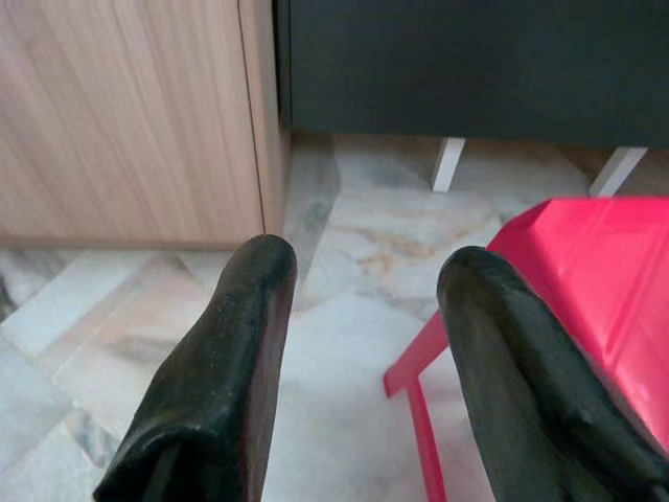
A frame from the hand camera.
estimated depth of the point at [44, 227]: 72.3 cm.
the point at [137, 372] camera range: 68.8 cm.
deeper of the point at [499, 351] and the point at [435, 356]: The point at [435, 356].
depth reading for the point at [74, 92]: 53.2 cm.
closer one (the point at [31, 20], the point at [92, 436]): The point at [31, 20].
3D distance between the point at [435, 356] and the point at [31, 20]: 59.1 cm.
